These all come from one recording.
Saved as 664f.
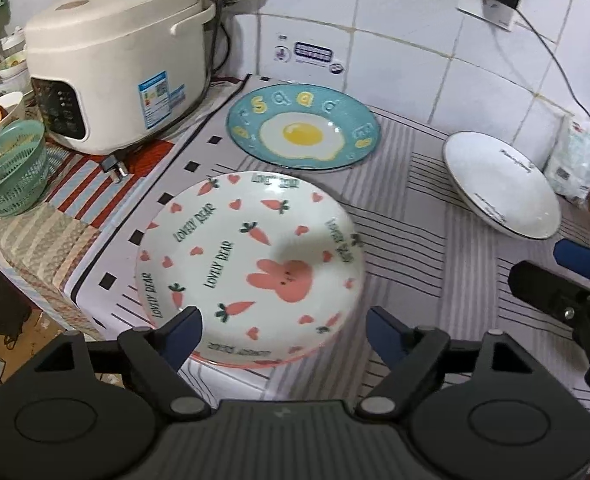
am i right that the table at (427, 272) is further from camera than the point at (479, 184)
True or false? false
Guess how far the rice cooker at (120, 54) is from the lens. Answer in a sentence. The distance between the lens and the rice cooker at (120, 54) is 272 mm.
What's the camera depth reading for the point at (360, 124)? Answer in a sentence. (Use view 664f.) The range from the camera to the point at (360, 124) is 441 mm.
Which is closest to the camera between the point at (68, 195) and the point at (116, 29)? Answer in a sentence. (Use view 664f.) Comparing the point at (68, 195) with the point at (116, 29), the nearer to the camera is the point at (116, 29).
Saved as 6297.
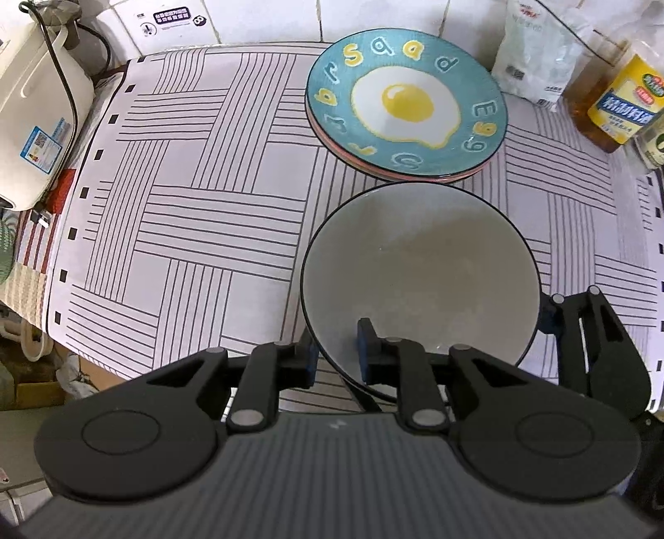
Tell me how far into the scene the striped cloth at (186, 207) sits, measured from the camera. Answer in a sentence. The camera's distance to the striped cloth at (186, 207) comes out to 290 mm.
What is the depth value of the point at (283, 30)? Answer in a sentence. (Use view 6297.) The camera is separated from the point at (283, 30) by 323 mm.
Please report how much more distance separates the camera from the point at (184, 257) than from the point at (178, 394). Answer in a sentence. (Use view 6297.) The difference in camera distance, the point at (184, 257) minus the point at (178, 394), is 213 mm.
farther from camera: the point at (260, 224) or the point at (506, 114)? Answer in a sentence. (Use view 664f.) Between the point at (260, 224) and the point at (506, 114), the greater distance from the camera belongs to the point at (506, 114).
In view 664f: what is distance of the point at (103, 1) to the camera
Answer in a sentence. The distance from the camera to the point at (103, 1) is 252 mm.
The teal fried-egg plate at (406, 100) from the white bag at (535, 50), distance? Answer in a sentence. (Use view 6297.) From the teal fried-egg plate at (406, 100) to the white bag at (535, 50) it is 168 mm.
